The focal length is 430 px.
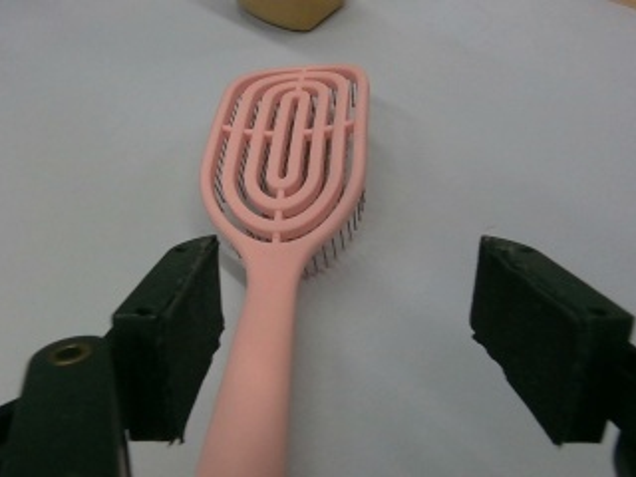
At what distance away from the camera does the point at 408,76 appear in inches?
10.40

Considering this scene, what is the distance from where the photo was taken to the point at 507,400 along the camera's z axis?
6.36 inches

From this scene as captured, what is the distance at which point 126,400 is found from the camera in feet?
0.22

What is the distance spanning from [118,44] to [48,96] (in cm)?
6.1

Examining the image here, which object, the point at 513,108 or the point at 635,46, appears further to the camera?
the point at 635,46

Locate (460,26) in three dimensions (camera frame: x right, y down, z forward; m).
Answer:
(0.095, -0.142, 0.290)

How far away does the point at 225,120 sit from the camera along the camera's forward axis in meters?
0.20

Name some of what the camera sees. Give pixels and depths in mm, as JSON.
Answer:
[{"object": "hairbrush", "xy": [291, 158], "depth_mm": 188}]

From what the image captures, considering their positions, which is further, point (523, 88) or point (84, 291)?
point (523, 88)

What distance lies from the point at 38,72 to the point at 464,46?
0.28m

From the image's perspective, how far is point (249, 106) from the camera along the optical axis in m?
0.20

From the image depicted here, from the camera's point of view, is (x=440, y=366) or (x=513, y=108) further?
(x=513, y=108)

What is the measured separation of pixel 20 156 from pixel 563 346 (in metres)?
0.28

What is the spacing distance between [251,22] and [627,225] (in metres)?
0.26

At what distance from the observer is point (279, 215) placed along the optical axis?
177 mm

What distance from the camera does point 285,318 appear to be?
6.05 inches

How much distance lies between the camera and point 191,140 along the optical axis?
241 mm

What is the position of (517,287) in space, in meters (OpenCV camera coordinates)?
(0.037, 0.009, 0.081)
